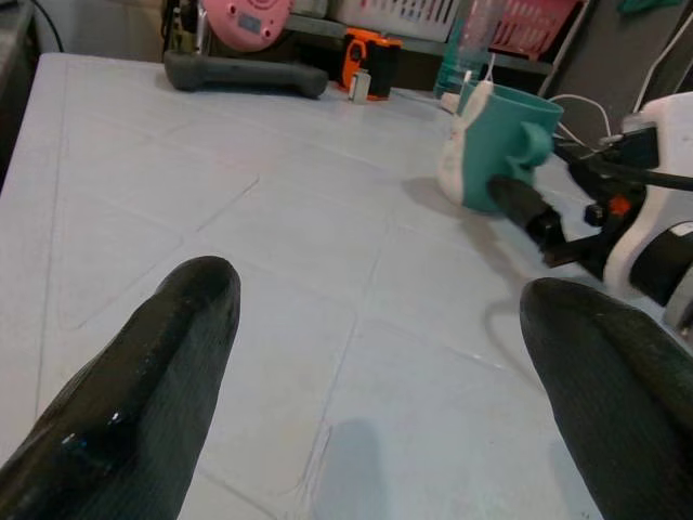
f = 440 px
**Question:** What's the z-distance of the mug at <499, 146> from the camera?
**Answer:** 0.34 meters from the camera.

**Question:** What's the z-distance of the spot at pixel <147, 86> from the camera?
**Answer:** 0.50 meters from the camera.

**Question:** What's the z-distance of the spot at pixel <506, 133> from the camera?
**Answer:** 0.33 meters from the camera.

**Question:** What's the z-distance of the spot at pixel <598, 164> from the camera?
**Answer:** 0.24 meters from the camera.

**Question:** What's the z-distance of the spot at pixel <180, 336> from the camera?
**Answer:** 0.07 meters from the camera.

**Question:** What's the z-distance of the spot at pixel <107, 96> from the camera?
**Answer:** 0.44 meters from the camera.

